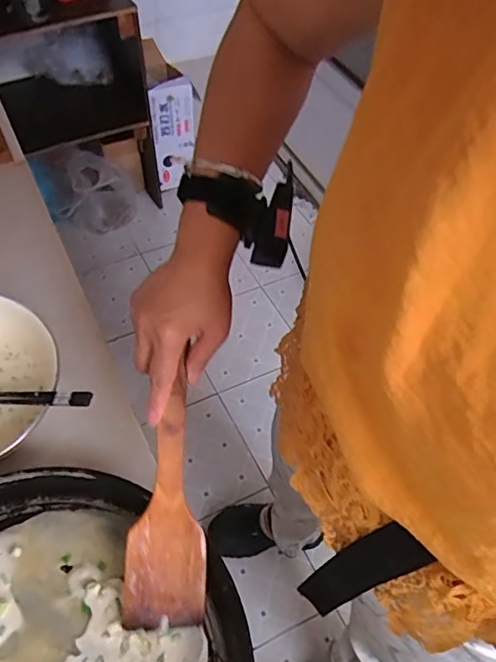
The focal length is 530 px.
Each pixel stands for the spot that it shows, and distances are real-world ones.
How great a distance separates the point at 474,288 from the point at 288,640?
3.574ft

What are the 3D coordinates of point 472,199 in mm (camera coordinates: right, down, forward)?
(86, -50, 213)

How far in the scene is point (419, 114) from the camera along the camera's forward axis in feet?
0.751

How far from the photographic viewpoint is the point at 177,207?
1811 mm

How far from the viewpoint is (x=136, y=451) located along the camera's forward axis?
61.2 centimetres

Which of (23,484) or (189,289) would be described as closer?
(189,289)

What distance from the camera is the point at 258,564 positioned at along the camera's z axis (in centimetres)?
116.9

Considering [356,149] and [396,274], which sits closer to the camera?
[396,274]

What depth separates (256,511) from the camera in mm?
1189

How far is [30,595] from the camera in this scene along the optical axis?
440 millimetres

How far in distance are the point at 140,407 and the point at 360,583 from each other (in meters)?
1.089

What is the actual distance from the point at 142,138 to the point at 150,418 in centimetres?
137.4

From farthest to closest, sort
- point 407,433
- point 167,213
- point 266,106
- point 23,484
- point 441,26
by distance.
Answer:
1. point 167,213
2. point 23,484
3. point 266,106
4. point 407,433
5. point 441,26

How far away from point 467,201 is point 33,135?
1.416 m

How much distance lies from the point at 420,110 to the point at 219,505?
1151mm

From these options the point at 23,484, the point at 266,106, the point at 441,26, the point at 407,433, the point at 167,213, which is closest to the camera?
the point at 441,26

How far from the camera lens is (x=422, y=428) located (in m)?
0.247

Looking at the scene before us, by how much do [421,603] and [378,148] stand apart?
28.4cm

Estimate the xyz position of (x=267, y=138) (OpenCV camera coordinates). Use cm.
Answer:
(1.4, -15.4, 43.7)

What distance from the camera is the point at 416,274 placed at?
8.97 inches

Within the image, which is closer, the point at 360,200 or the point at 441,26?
the point at 441,26

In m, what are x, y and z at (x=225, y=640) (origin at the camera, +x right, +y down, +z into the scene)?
(-0.019, 0.252, 0.419)

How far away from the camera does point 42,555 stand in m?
0.461
